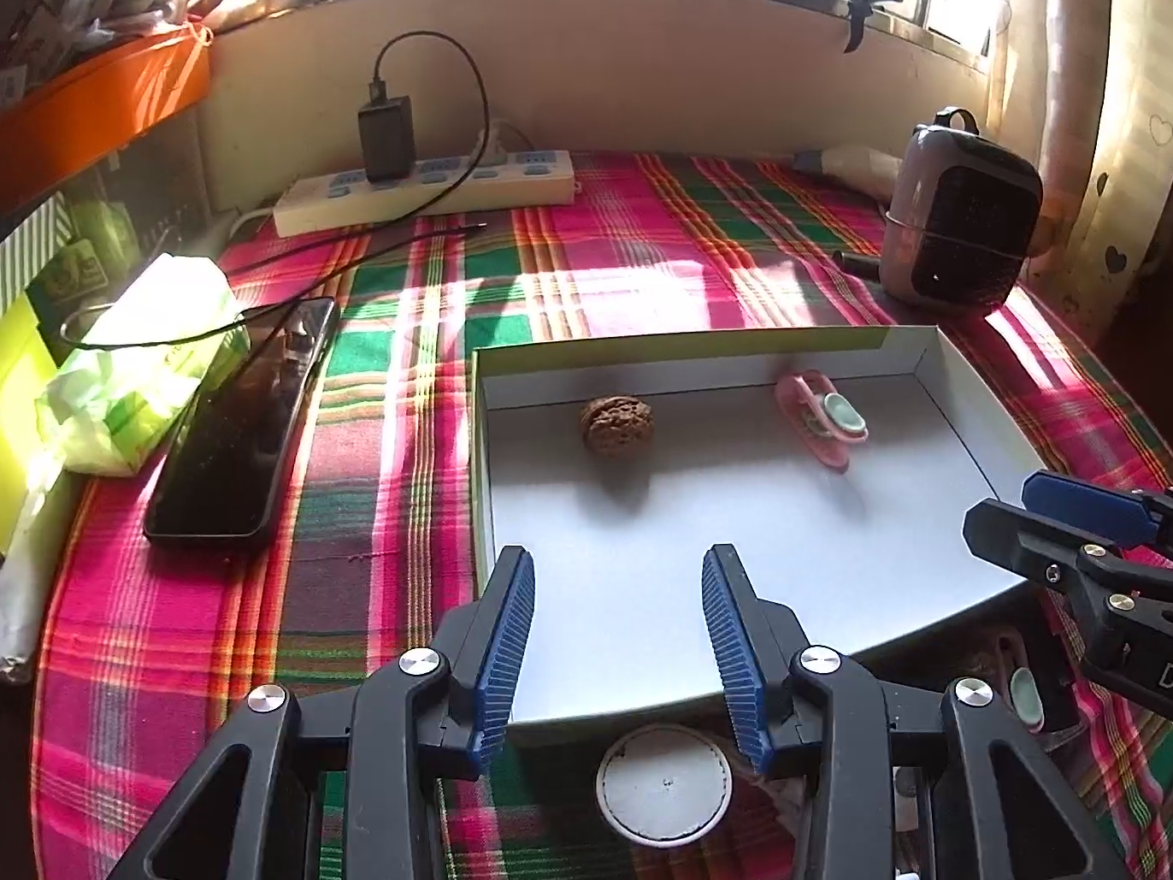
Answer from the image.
* **camera-nearest of the white shallow box and the black phone:** the black phone
* **closer to camera (the small heater vs the white round disc):** the white round disc
* **depth reading for the power strip:** 37 centimetres
* **required jaw opening for the walnut:** 3 centimetres
